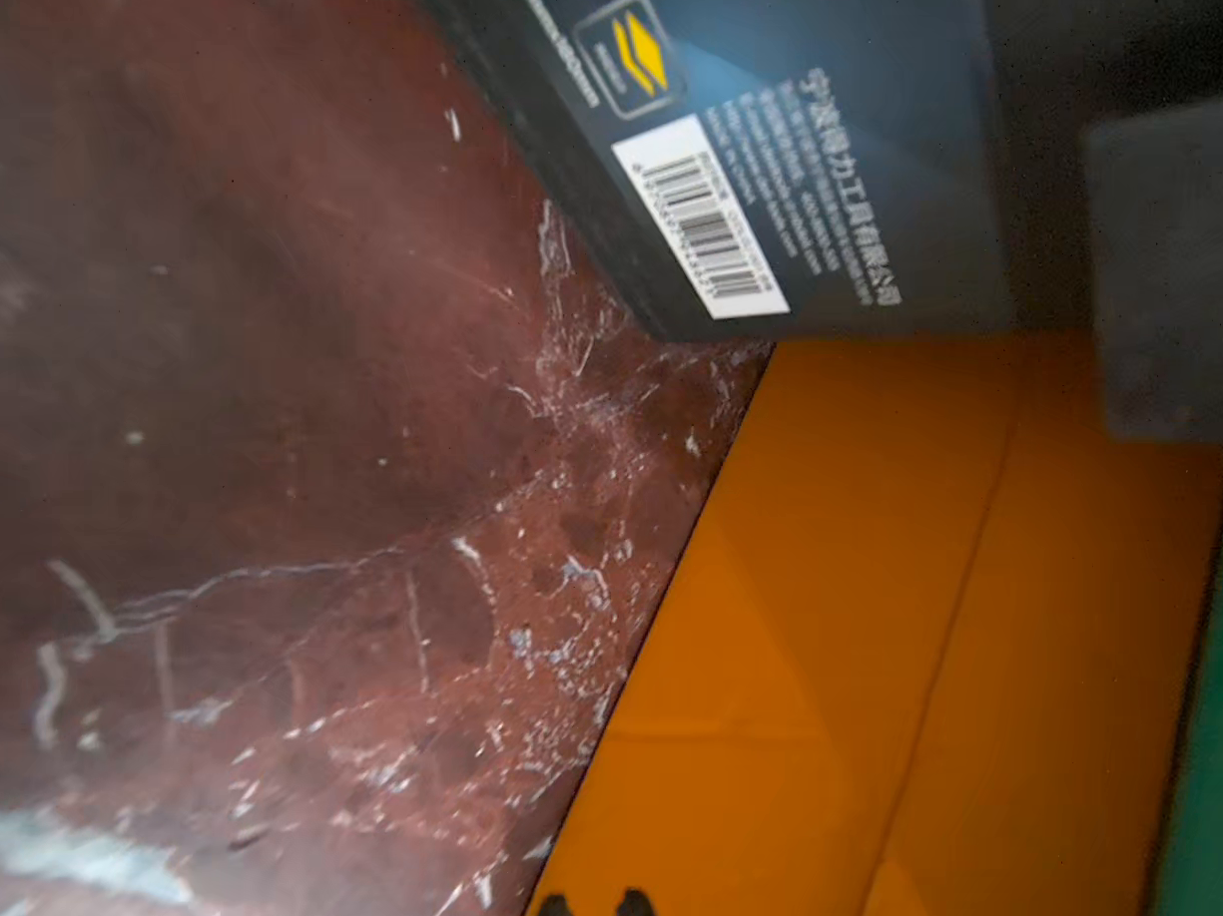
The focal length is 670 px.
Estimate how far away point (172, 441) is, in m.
0.10
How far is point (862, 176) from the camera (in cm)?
10.3
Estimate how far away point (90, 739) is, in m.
0.10
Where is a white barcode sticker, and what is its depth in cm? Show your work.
Pixel: (671, 165)
Edge pixels: (653, 130), (746, 316)
Span in pixels = sqrt((746 - 653)**2 + (316 - 130)**2) = 208 px
Actual span ~ 4.0 cm
Distance = focal length * actual span / span in pixels = 670 * 4.0 / 208 = 12.9 cm
